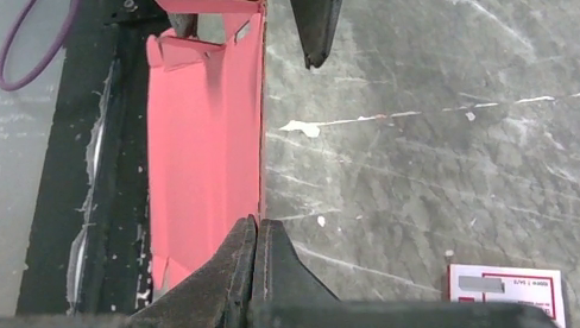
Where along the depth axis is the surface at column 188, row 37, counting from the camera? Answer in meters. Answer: 0.226 meters
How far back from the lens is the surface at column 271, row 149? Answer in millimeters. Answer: 429 millimeters
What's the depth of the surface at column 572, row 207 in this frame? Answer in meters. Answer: 0.360 meters
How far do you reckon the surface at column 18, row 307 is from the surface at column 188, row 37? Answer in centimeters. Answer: 30.7 centimeters
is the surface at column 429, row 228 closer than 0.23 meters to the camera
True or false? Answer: false
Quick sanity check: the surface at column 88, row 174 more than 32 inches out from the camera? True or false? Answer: false
